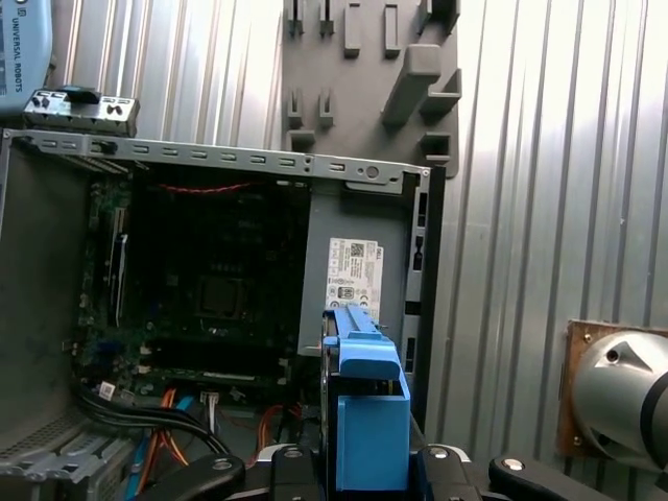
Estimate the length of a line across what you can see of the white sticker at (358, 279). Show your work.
True size ~ 4.2 cm
Edge pixels: (328, 277), (381, 281)
Size in pixels = sqrt((381 - 328)**2 + (281 - 277)**2) = 53 px
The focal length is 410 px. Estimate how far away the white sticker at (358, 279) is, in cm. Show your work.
Depth = focal length * true size / size in pixels = 410 * 4.2 / 53 = 32.5 cm
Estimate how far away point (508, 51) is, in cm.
49.6
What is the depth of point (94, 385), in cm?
44.0
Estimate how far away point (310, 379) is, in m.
0.45
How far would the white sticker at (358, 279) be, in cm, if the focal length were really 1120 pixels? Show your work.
Depth = focal length * true size / size in pixels = 1120 * 4.2 / 53 = 88.8 cm
